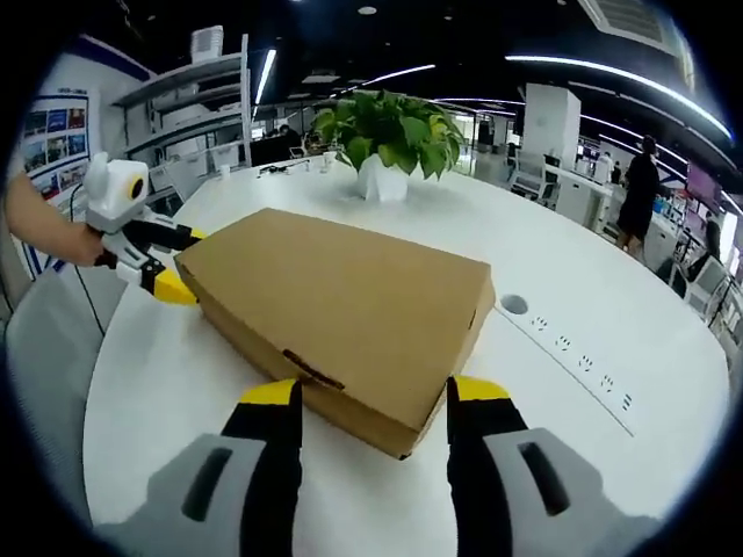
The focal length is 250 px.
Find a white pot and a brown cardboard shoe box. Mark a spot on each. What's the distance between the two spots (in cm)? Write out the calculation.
White pot: at (380, 182), depth ≈ 58.5 cm
Brown cardboard shoe box: at (373, 316), depth ≈ 14.3 cm
Offset in the image plane ≈ 25.6 cm
Depth offset = 58.5 − 14.3 = 44.2 cm
Distance = √(offset in the image plane² + depth offset²) = √(25.6² + 44.2²) = 51.1 cm
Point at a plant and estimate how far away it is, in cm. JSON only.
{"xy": [401, 128], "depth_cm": 46.1}
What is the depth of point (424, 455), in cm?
14.4
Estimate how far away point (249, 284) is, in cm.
17.2
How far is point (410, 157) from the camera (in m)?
0.50
